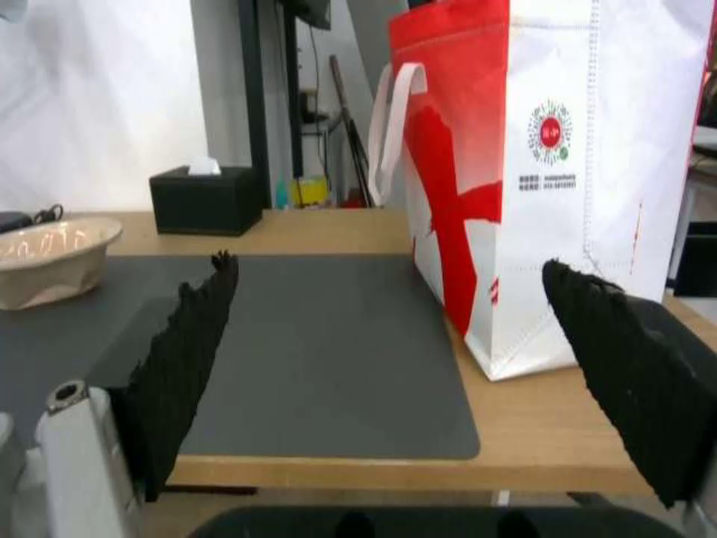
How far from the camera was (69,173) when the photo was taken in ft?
3.120

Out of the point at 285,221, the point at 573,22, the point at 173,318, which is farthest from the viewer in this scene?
the point at 285,221

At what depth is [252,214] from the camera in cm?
82.9

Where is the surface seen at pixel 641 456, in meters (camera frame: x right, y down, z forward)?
(0.071, 0.035, 0.090)

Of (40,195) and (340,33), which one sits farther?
(340,33)

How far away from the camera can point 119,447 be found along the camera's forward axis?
70mm

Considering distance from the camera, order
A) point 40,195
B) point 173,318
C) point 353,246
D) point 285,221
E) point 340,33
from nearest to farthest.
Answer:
point 173,318
point 353,246
point 285,221
point 40,195
point 340,33

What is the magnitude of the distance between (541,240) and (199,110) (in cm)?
83.3

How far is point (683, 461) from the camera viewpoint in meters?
0.078

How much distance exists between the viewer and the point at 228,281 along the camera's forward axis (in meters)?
0.113

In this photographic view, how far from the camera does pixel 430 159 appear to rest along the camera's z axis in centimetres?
40.0

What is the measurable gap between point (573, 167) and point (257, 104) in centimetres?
86.9

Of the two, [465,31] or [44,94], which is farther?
[44,94]

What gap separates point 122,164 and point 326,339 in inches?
30.98

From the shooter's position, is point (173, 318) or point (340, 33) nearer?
point (173, 318)

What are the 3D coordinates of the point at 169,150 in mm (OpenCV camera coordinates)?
(-488, -232, 923)

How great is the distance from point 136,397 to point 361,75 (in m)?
3.067

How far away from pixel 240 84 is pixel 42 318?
73.9 cm

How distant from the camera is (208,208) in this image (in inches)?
30.04

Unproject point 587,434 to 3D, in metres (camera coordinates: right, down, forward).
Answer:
(0.222, 0.119, 0.350)

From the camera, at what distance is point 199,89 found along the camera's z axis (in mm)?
880

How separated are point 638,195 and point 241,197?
676mm

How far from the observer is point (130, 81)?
0.883 metres
